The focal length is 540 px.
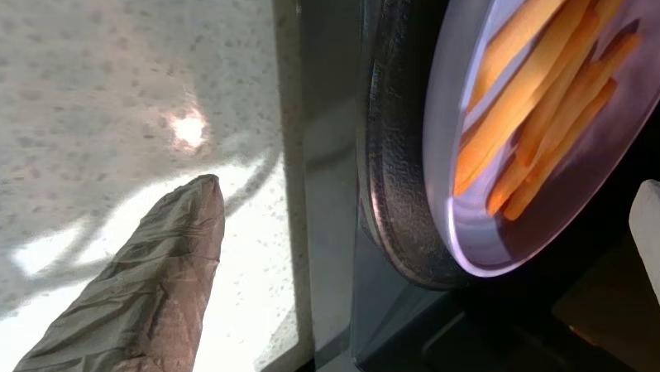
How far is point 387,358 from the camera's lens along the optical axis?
10.50 inches

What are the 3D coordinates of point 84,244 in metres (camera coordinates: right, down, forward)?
(-0.089, 0.022, 0.204)

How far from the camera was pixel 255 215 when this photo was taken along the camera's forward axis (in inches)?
10.11

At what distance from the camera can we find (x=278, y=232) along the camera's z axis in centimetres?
27.3

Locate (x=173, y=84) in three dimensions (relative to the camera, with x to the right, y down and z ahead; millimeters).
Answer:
(-54, -35, 199)

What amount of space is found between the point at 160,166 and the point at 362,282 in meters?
0.095

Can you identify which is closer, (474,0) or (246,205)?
(474,0)

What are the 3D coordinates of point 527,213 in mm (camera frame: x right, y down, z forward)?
(95, 13, 253)

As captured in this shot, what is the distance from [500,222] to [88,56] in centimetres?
17.3

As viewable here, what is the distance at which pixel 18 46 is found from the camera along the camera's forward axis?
0.162m

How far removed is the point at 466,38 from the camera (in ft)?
0.469

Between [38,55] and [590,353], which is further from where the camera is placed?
[590,353]

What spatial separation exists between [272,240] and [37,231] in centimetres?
10.9

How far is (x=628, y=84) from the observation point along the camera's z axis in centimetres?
26.2

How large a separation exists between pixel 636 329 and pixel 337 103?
210 millimetres

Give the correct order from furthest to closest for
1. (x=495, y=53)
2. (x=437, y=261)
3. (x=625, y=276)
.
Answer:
1. (x=625, y=276)
2. (x=437, y=261)
3. (x=495, y=53)

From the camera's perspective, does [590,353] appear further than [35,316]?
Yes

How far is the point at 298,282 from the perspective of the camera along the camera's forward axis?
11.96 inches

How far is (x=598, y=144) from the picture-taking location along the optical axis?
0.266m

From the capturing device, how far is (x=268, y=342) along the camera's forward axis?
313mm

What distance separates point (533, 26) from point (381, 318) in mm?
149

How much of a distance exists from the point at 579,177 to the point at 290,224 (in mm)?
148

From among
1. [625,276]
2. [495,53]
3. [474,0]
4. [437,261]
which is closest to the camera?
[474,0]
